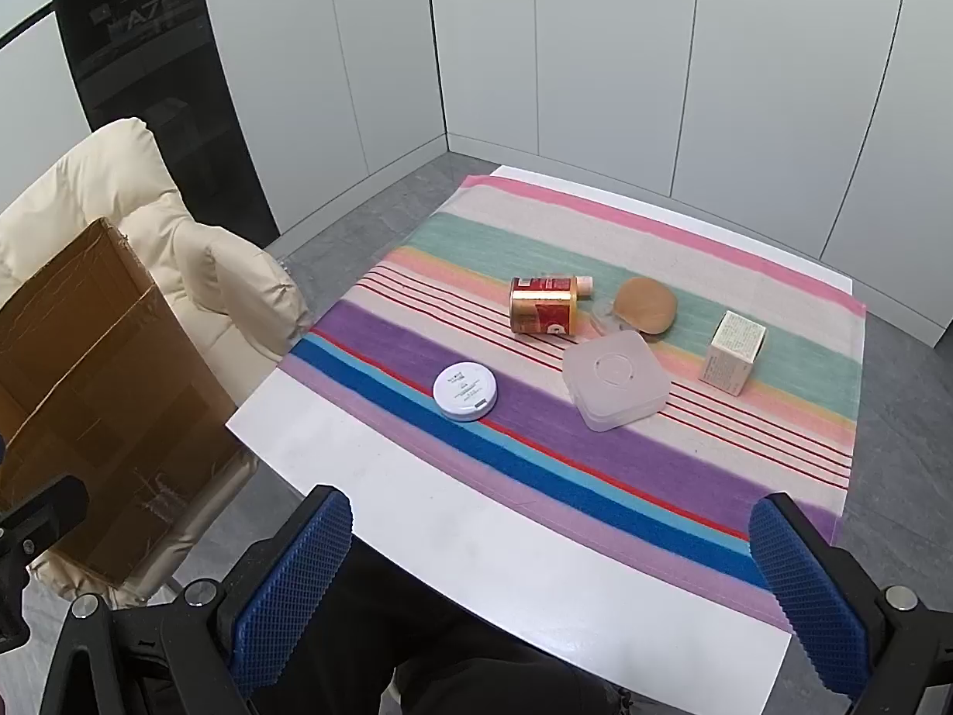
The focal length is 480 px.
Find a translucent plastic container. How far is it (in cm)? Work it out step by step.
Position in the image: (616, 379)
Endpoints: (570, 395), (658, 363)
Size in pixels = √((658 − 570)² + (395 − 363)²) = 94 px
Physical size ≈ 8.6 cm
Distance = focal length × physical size / size in pixels = 480 × 8.6 / 94 = 43.9 cm
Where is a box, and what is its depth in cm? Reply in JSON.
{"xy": [737, 340], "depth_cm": 39.7}
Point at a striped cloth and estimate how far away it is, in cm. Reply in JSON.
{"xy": [663, 491], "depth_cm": 36.3}
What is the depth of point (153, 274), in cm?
55.7
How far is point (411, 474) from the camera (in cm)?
37.5
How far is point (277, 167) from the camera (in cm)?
112.0
